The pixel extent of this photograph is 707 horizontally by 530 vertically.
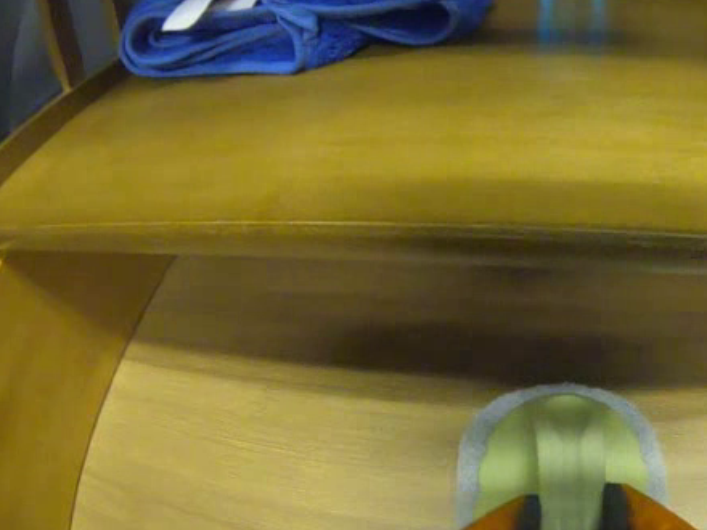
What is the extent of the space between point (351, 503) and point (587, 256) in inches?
5.88

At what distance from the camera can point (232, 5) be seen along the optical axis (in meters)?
0.20

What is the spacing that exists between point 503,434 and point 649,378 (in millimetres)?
80

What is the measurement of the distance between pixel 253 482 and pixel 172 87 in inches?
8.31

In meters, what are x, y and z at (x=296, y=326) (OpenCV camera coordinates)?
(-0.029, 0.033, 0.255)

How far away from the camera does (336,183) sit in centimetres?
13.9

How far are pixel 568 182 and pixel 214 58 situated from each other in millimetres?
191

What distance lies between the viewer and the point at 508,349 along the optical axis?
0.699 feet

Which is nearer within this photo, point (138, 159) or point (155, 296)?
point (138, 159)

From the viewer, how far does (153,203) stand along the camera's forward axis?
0.523 feet

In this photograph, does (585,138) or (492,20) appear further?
(492,20)

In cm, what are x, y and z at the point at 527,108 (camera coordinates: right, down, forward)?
(5.0, -5.6, 14.9)

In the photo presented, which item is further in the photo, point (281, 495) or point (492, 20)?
point (492, 20)

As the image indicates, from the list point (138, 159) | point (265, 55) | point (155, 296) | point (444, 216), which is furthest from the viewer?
point (155, 296)

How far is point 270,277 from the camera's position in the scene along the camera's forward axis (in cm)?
28.4

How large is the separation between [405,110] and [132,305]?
0.21m

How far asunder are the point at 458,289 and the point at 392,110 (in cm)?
11.1

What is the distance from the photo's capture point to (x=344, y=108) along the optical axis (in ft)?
0.57

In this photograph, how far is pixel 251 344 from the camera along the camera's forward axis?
0.845 ft

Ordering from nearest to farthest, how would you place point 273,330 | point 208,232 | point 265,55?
point 208,232 < point 265,55 < point 273,330

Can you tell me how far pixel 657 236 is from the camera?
9.9cm

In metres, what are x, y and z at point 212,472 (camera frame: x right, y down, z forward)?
(-0.072, 0.102, 0.218)

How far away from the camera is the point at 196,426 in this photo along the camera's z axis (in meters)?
0.24
